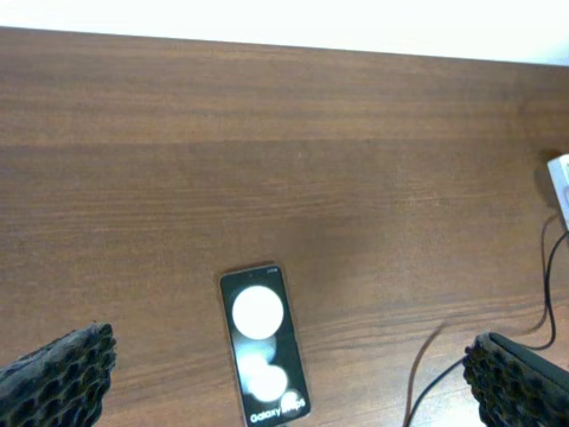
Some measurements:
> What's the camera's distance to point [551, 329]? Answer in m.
0.528 m
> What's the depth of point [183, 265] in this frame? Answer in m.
0.426 m
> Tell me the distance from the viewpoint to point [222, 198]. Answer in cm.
45.9 cm
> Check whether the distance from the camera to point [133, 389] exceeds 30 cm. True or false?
true
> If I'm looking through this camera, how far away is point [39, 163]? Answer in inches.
16.5 in
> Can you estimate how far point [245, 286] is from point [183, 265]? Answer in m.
0.073 m
